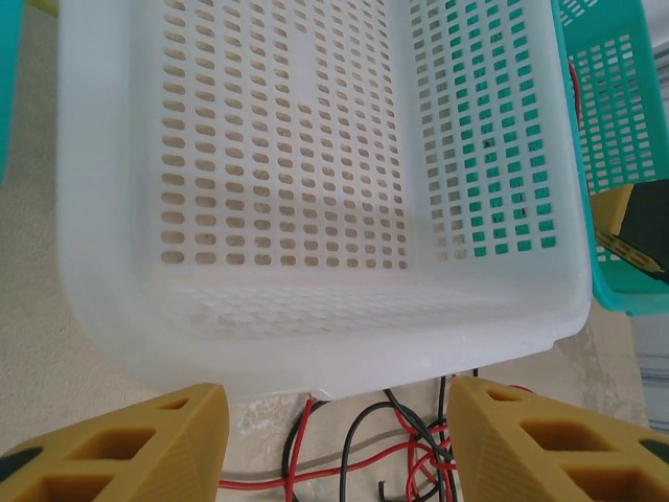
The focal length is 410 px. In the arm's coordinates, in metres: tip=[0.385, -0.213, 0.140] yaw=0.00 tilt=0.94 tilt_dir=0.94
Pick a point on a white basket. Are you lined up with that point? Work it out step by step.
White basket: at (319, 198)
Spot straight below the gripper: (295, 392)
Gap right in the picture ≈ 0.077 m
Gap up in the picture ≈ 0.102 m
Picture right, in the arm's axes = (cos(yaw), sin(yaw)) = (cos(0.00), sin(0.00)) = (1.000, 0.000)
Picture up, in the arm's axes = (-sin(yaw), cos(yaw)) = (0.000, 1.000)
Move = gap right × picture right + gap up × picture up = 0.077 × (1.000, 0.000) + 0.102 × (0.000, 1.000) = (0.077, 0.102) m
Target = tip + move = (0.385, -0.213) + (0.077, 0.102) = (0.462, -0.111) m
Length of the move = √(0.077² + 0.102²) = 0.128 m
Lined up (within 0.02 m)? 0.128 ≥ 0.02, so no
